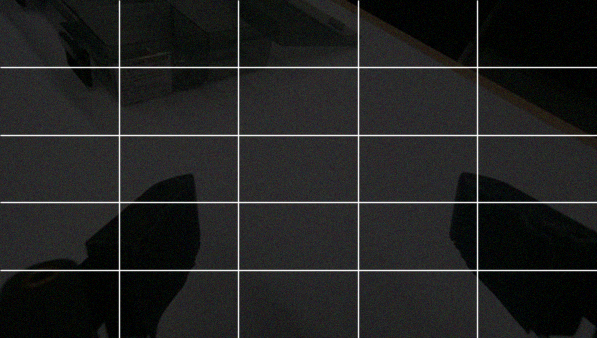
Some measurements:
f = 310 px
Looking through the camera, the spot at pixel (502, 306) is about 16.8cm away.
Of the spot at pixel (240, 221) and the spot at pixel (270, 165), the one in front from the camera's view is the spot at pixel (240, 221).
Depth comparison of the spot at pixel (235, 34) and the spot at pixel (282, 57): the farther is the spot at pixel (282, 57).
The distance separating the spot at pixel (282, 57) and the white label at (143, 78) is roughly 14.4cm.
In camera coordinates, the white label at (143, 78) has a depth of 19.1cm.
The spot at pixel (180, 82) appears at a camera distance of 21.6cm.
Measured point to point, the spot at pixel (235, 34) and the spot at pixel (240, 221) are 13.7cm apart.
